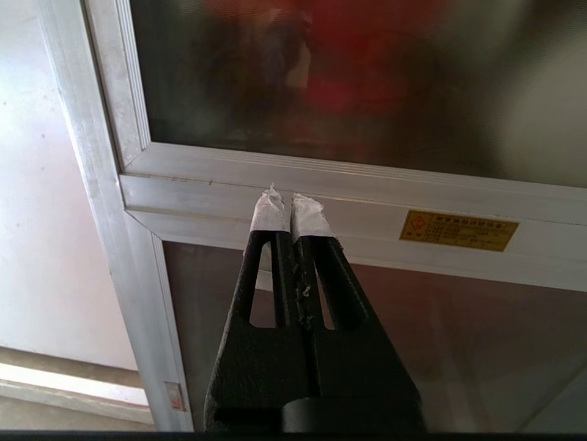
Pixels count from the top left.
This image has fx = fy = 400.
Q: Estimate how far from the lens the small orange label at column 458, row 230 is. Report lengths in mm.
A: 348
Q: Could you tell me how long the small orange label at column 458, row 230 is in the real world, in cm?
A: 9.2
